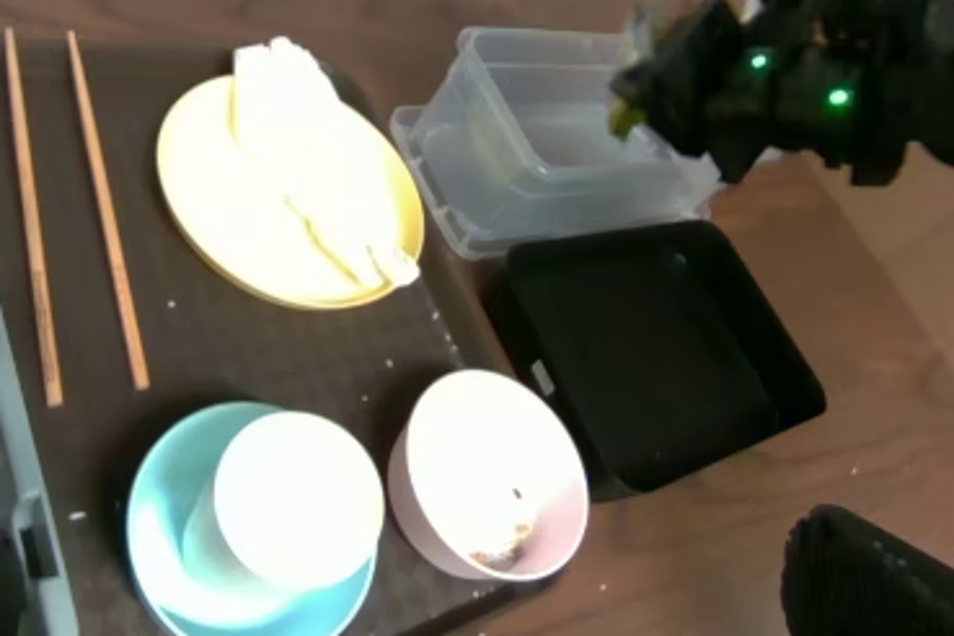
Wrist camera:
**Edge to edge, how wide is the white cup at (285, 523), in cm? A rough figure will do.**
Somewhere near 7 cm.

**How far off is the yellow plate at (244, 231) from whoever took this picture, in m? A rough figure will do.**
That's 0.52 m.

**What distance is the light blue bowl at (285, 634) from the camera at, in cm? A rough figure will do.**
I'd say 39 cm.

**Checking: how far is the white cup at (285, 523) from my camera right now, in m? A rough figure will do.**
Estimated at 0.35 m.

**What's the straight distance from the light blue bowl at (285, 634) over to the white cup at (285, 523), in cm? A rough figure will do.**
Somewhere around 7 cm.

